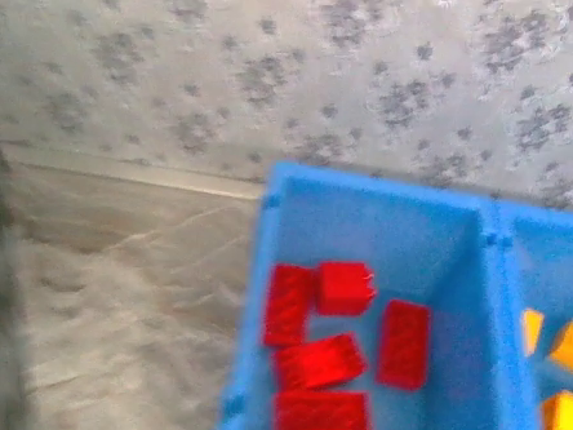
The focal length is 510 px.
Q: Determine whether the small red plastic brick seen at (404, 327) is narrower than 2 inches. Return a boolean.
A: true
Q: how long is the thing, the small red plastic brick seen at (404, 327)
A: around 2.6 inches
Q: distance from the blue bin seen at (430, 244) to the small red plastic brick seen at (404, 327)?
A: around 2.6 inches
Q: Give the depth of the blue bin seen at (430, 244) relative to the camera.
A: around 14.5 inches
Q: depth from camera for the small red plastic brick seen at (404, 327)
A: around 15.3 inches
